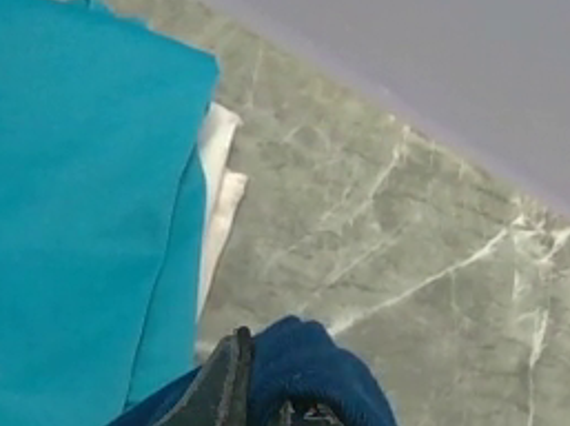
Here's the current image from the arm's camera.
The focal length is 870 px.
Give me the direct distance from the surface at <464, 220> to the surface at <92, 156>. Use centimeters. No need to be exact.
20 cm
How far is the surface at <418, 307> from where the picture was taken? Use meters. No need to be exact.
0.41 m
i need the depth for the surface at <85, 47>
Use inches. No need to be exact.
14 in
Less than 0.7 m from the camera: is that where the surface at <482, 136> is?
yes
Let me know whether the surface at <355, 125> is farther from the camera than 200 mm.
yes
